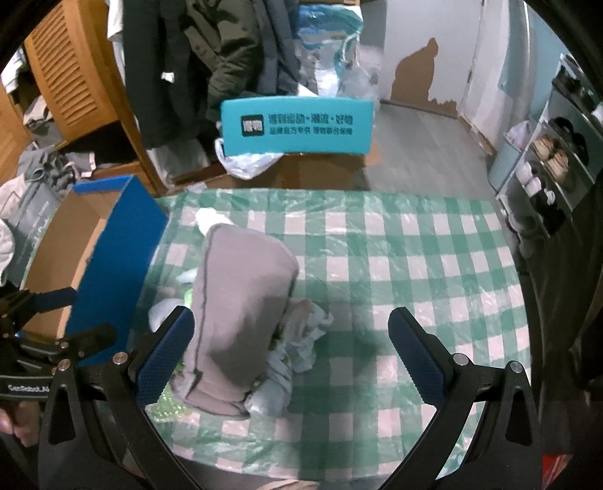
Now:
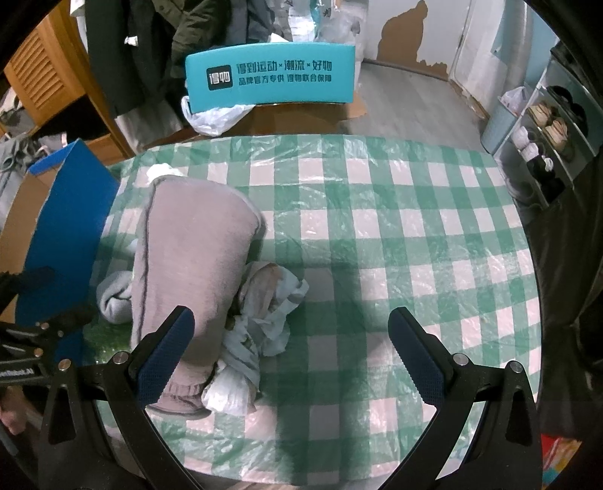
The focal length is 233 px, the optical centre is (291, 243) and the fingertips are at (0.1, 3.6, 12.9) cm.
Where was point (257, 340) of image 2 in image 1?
[292, 358]
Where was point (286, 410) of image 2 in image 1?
[310, 417]
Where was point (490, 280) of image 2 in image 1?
[482, 313]
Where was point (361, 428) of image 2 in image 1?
[371, 432]
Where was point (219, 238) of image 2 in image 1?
[265, 278]
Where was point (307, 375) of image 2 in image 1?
[328, 389]
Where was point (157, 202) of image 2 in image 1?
[215, 245]
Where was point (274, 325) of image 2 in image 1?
[306, 347]
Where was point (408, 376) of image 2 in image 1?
[410, 391]
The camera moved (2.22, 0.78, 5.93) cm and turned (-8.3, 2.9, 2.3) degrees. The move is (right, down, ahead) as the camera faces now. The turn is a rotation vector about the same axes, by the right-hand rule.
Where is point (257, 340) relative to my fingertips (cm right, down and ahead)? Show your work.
Same point in image 1: (292, 358)
Lens distortion: too large to triangulate
Depth ≈ 18.3 cm
Right of the camera ≈ -2.9 cm
Down from the camera ≈ 8.1 cm
Offset = (right, down, depth) - fingertips = (-2.9, 8.1, 18.3) - (0.1, 3.6, 12.9) = (-3.0, 4.5, 5.4) cm
Would closing now pinch that exact spot? no
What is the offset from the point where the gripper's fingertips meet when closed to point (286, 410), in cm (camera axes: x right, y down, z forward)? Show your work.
Same point in image 1: (310, 417)
Lens distortion: too large to triangulate
Depth ≈ 17.4 cm
Right of the camera ≈ -0.5 cm
Down from the camera ≈ 15.3 cm
Offset = (right, down, depth) - fingertips = (-0.5, 15.3, 17.4) - (0.1, 3.6, 12.9) = (-0.6, 11.7, 4.5) cm
Would closing now pinch that exact spot? no
